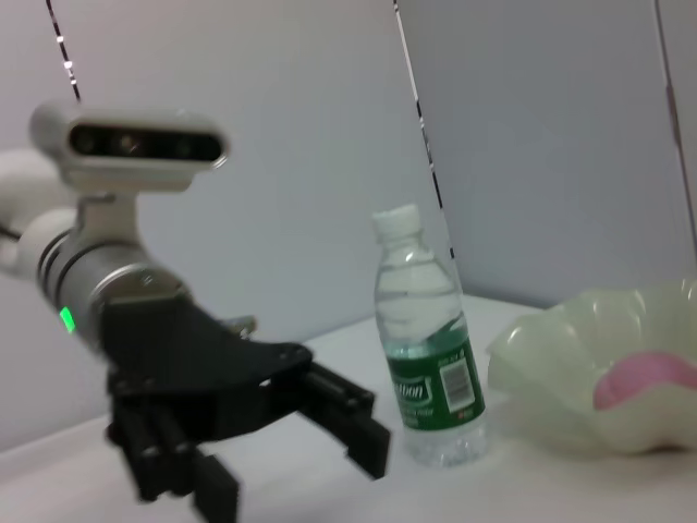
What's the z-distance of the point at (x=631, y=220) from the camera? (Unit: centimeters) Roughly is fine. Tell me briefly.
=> Maybe 59 centimetres.
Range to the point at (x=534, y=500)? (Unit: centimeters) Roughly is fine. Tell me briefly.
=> 39 centimetres, roughly.
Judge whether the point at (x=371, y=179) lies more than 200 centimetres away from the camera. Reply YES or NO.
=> NO
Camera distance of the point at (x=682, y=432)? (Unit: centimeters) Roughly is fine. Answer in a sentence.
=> It's about 38 centimetres away.
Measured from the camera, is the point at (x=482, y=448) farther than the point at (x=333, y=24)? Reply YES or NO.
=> NO
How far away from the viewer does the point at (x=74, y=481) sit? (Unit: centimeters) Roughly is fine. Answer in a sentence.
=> I'd estimate 59 centimetres.
